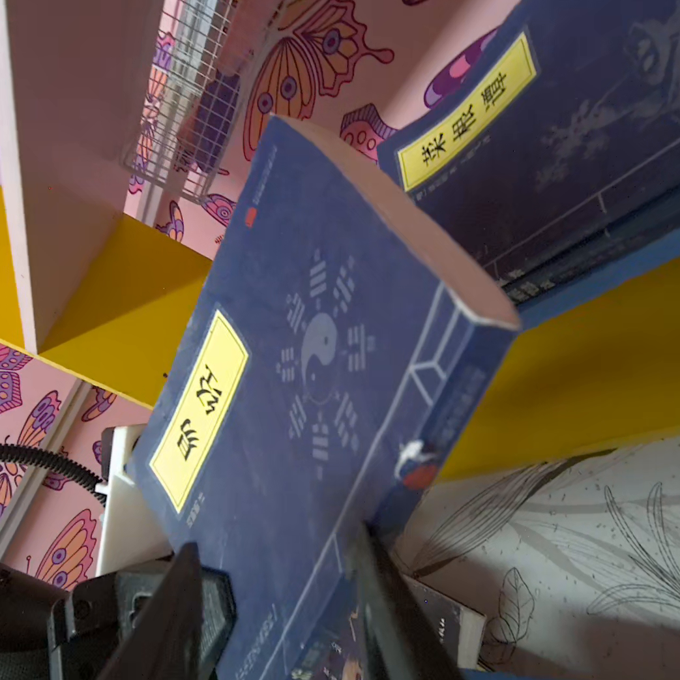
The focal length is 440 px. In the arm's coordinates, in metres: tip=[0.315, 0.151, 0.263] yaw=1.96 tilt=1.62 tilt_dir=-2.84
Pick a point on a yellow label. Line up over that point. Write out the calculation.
Yellow label: pixel (177, 460)
Going straight down, the gripper lands: right of the image
Error right in the image ≈ -0.068 m
Error up in the image ≈ 0.100 m
Image right, in the arm's axes = (cos(yaw), sin(yaw)) = (cos(1.96), sin(1.96)) = (-0.379, 0.925)
Image up, in the arm's axes = (-sin(yaw), cos(yaw)) = (-0.925, -0.379)
Move = error right × image right + error up × image up = -0.068 × (-0.379, 0.925) + 0.100 × (-0.925, -0.379) = (-0.067, -0.101) m
Goal = tip + move = (0.315, 0.151) + (-0.067, -0.101) = (0.248, 0.050) m
Length of the move = √((-0.067)² + (-0.101)²) = 0.121 m
Lined up to begin with (within 0.02 m)? 0.121 ≥ 0.02, so no
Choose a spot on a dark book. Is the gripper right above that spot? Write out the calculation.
Dark book: pixel (351, 330)
Going straight down, the gripper lands: right of the image
Error right in the image ≈ 0.042 m (measured parallel to the ground, though from here the point appears left of the landing spot)
Error up in the image ≈ 0.035 m
Image right, in the arm's axes = (cos(yaw), sin(yaw)) = (cos(1.96), sin(1.96)) = (-0.379, 0.925)
Image up, in the arm's axes = (-sin(yaw), cos(yaw)) = (-0.925, -0.379)
Move = error right × image right + error up × image up = 0.042 × (-0.379, 0.925) + 0.035 × (-0.925, -0.379) = (-0.048, 0.026) m
Goal = tip + move = (0.315, 0.151) + (-0.048, 0.026) = (0.267, 0.177) m
Length of the move = √((-0.048)² + 0.026²) = 0.055 m
Lined up (within 0.02 m)? 0.055 ≥ 0.02, so no
